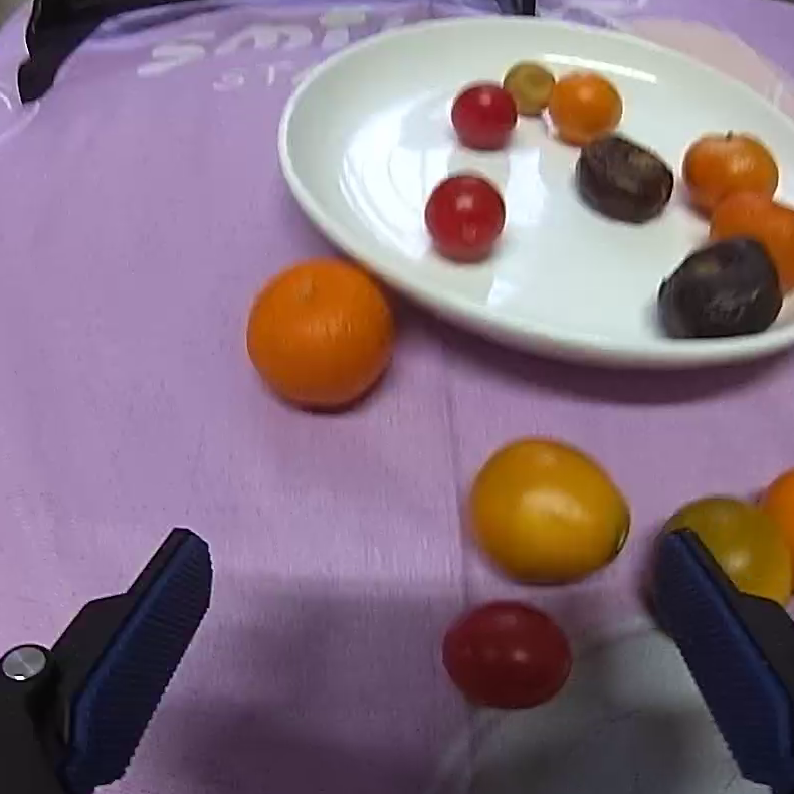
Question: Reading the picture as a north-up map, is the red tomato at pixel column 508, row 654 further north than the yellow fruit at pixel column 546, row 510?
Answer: no

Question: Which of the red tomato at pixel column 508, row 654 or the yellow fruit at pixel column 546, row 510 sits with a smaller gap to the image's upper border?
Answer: the yellow fruit

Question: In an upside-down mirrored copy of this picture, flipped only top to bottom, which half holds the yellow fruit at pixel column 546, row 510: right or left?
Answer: right

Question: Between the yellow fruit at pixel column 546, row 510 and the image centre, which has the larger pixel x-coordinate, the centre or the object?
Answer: the object

